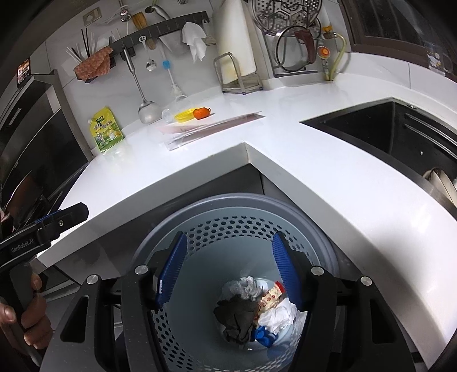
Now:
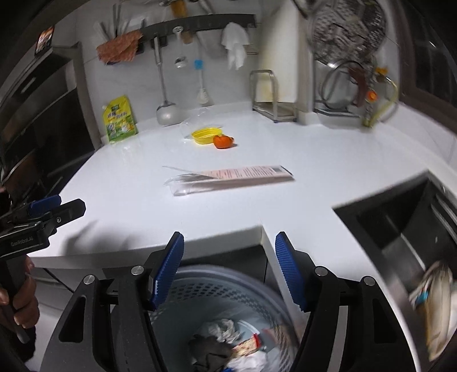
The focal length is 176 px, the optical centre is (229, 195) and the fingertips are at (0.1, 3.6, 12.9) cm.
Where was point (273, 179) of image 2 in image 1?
[248, 121]
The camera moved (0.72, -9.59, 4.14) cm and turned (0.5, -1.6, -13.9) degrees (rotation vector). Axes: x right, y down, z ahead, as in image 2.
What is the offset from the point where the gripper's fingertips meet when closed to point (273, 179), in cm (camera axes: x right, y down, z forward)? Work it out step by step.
In image 1: (248, 121)
Lens distortion: too large to triangulate
Estimated depth ≈ 25.9 cm
Right of the camera = (x - centre x) * depth / focal length = (273 - 229) * 25.9 / 176 = 6.5 cm
Down from the camera = (y - centre y) * depth / focal length = (179 - 195) * 25.9 / 176 = -2.4 cm
From the fingertips = (right, down, depth) - fingertips = (6.5, -2.4, 25.9) - (0.1, 3.6, 12.9) = (6.4, -6.0, 13.0) cm
Between the fingers? no
